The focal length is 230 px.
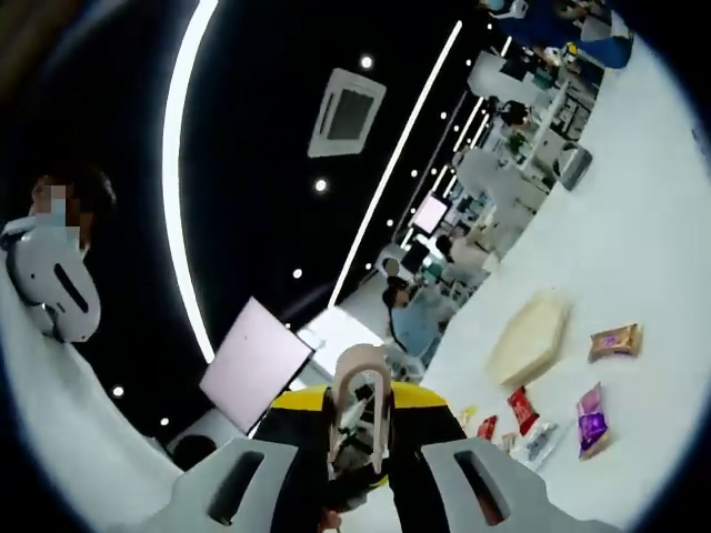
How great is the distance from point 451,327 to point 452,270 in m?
1.347

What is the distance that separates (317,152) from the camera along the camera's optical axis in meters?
2.104

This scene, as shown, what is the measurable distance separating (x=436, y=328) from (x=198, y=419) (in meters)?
4.973

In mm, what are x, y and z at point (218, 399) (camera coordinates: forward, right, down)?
(861, -679, 594)

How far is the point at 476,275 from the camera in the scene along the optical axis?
2215 mm

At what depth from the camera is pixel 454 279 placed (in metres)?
2.420

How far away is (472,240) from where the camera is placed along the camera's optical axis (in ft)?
7.573

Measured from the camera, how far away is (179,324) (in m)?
2.337

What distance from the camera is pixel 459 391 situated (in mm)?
518

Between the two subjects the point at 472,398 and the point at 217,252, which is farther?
the point at 217,252

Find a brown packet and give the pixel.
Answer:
(614, 341)

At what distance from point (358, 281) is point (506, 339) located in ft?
19.860

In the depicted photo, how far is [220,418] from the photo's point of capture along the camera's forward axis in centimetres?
339.7

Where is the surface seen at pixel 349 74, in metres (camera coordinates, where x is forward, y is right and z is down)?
(1.584, -0.099, -1.852)

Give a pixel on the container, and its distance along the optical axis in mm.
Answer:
(531, 337), 361 mm

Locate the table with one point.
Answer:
(656,222)

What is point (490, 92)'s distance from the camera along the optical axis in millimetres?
3550

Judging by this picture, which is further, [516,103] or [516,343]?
[516,103]

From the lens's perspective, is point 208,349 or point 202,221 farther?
point 208,349

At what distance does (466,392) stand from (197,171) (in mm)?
2190
